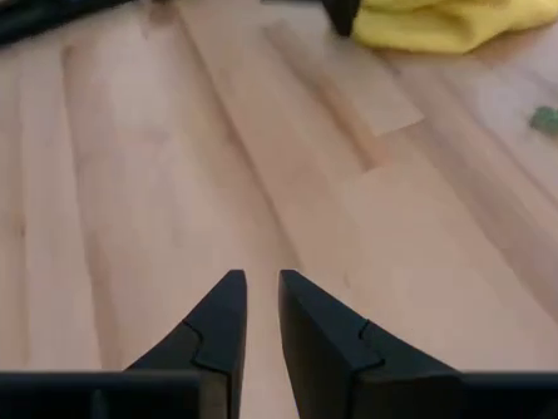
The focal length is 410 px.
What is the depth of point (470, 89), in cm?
32.0
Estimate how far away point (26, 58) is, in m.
0.459
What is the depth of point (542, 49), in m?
0.330
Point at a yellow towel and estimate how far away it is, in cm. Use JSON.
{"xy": [420, 19], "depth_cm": 35.8}
